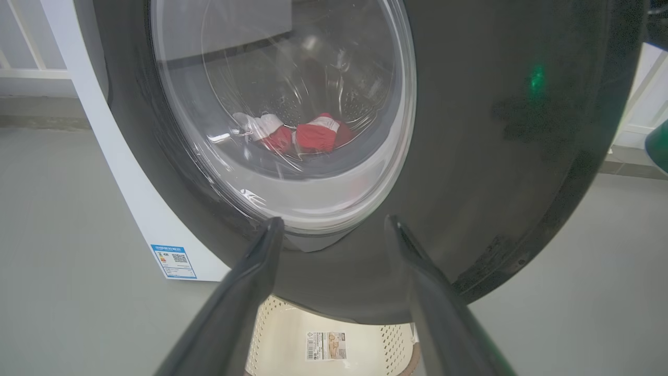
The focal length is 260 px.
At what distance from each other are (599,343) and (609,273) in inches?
12.40

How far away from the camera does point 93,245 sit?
671mm

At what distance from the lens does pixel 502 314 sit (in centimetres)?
61.6

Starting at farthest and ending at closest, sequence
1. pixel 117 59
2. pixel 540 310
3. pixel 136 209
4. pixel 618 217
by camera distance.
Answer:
pixel 618 217 > pixel 540 310 > pixel 136 209 > pixel 117 59

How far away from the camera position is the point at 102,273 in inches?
23.95

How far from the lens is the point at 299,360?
50.0 centimetres

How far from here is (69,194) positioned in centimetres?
82.8

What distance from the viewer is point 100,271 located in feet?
2.016

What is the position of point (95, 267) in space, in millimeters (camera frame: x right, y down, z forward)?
(-603, 161, 622)

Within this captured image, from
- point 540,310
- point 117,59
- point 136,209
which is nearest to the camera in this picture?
point 117,59

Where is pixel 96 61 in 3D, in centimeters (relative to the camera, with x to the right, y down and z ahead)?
(-26.8, -16.1, 27.2)

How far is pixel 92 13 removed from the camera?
9.61 inches

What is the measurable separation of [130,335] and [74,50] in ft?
1.695

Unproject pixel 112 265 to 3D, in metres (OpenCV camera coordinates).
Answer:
(-0.564, 0.159, 0.632)

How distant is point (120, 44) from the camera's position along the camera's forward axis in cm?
27.4

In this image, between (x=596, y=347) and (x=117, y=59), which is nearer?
(x=117, y=59)

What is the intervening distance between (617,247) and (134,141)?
1.392 metres

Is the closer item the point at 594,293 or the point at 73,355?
the point at 73,355

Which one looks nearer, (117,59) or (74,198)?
(117,59)

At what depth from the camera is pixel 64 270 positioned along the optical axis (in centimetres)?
60.4

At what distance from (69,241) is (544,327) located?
1.259 m

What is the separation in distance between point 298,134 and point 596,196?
1433 millimetres

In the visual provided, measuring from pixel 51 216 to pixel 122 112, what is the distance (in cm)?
75.3
